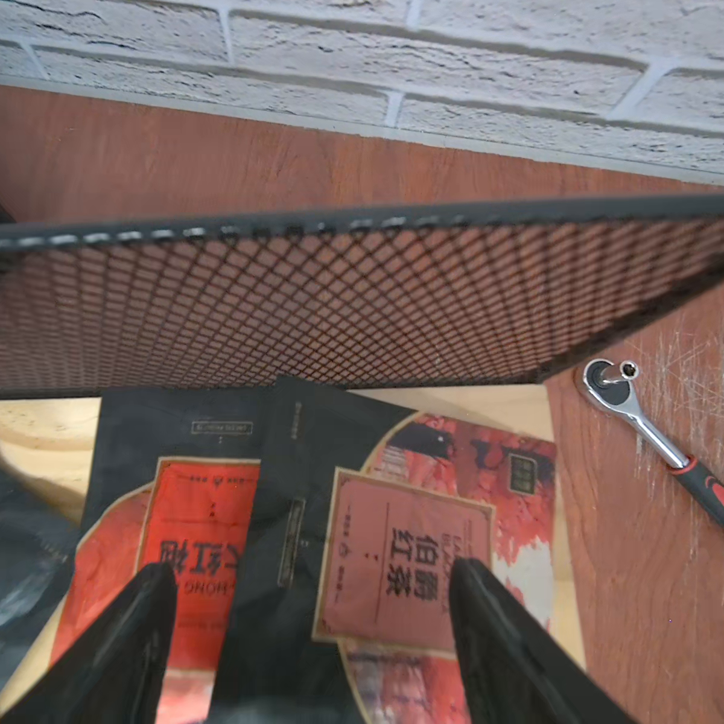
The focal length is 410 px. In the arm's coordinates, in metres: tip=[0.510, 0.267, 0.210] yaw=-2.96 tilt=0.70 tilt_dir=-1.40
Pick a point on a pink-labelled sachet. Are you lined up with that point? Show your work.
Pink-labelled sachet: pixel (407, 545)
Spot straight below the gripper: (319, 570)
Error right in the picture ≈ 0.025 m
Error up in the picture ≈ 0.006 m
Picture right, in the arm's axes = (cos(yaw), sin(yaw)) = (cos(-2.96), sin(-2.96)) = (-0.984, -0.181)
Picture up, in the arm's axes = (-sin(yaw), cos(yaw)) = (0.181, -0.984)
Move = error right × picture right + error up × picture up = 0.025 × (-0.984, -0.181) + 0.006 × (0.181, -0.984) = (-0.024, -0.010) m
New position = tip + move = (0.510, 0.267) + (-0.024, -0.010) = (0.486, 0.257) m
Length of the move = √((-0.024)² + (-0.010)²) = 0.026 m
Lined up (within 0.02 m)? 0.026 ≥ 0.02, so no
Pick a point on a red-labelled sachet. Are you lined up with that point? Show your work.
Red-labelled sachet: pixel (193, 514)
Spot straight below the gripper: (319, 570)
Error right in the picture ≈ -0.037 m
Error up in the picture ≈ 0.013 m
Picture right, in the arm's axes = (cos(yaw), sin(yaw)) = (cos(-2.96), sin(-2.96)) = (-0.984, -0.181)
Picture up, in the arm's axes = (-sin(yaw), cos(yaw)) = (0.181, -0.984)
Move = error right × picture right + error up × picture up = -0.037 × (-0.984, -0.181) + 0.013 × (0.181, -0.984) = (0.039, -0.006) m
New position = tip + move = (0.510, 0.267) + (0.039, -0.006) = (0.549, 0.261) m
Length of the move = √(0.039² + (-0.006)²) = 0.039 m
Lined up (within 0.02 m)? 0.039 ≥ 0.02, so no
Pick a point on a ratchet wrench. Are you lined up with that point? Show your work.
Ratchet wrench: pixel (670, 450)
Spot straight below the gripper: (319, 570)
Error right in the picture ≈ 0.244 m
Error up in the picture ≈ 0.038 m
Picture right, in the arm's axes = (cos(yaw), sin(yaw)) = (cos(-2.96), sin(-2.96)) = (-0.984, -0.181)
Picture up, in the arm's axes = (-sin(yaw), cos(yaw)) = (0.181, -0.984)
Move = error right × picture right + error up × picture up = 0.244 × (-0.984, -0.181) + 0.038 × (0.181, -0.984) = (-0.233, -0.082) m
New position = tip + move = (0.510, 0.267) + (-0.233, -0.082) = (0.277, 0.185) m
Length of the move = √((-0.233)² + (-0.082)²) = 0.247 m
Lined up (within 0.02 m)? 0.247 ≥ 0.02, so no
